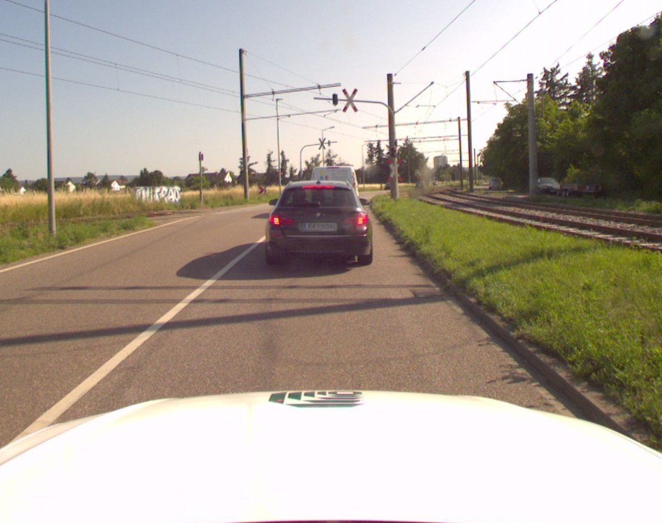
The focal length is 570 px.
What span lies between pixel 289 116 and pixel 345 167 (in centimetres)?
1656

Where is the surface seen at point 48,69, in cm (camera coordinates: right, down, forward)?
(-686, -457, 1300)

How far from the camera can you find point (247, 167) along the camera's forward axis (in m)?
39.3

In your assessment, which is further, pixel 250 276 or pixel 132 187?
pixel 132 187

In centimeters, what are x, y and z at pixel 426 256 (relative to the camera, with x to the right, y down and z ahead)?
(163, -12, 1005)

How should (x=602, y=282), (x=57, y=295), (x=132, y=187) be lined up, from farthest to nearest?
(x=132, y=187) → (x=57, y=295) → (x=602, y=282)

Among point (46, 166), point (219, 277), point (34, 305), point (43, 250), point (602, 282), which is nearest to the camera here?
point (602, 282)

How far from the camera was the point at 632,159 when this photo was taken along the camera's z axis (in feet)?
110

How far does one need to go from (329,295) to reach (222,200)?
3204 cm

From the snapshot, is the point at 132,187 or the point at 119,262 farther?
the point at 132,187

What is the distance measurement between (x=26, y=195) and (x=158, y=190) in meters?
8.93

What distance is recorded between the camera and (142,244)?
43.1 ft

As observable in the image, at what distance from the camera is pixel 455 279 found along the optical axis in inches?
311

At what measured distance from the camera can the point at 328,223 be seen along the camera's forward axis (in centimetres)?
918

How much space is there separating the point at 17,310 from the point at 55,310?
16.7 inches

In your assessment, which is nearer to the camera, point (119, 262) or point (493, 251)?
point (493, 251)

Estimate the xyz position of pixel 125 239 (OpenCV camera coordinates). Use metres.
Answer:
(-5.26, -0.59, 14.39)

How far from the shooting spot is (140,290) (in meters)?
7.90

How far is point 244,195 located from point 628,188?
2569cm

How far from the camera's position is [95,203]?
84.8 feet

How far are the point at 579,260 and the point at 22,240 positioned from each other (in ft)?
35.2

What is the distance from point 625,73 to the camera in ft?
110

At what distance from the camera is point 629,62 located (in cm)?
3339
